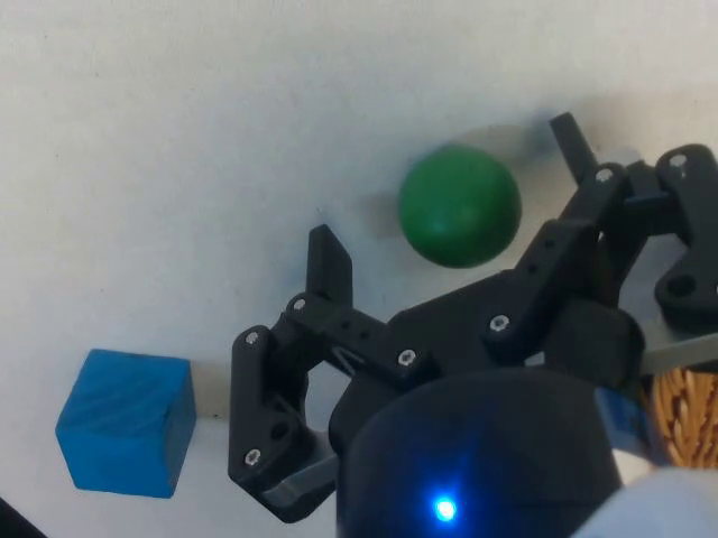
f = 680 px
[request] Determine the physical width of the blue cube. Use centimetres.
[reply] 6.8cm
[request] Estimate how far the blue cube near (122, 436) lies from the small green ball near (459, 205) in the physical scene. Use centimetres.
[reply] 19.0cm
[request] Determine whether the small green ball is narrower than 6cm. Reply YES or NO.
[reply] YES
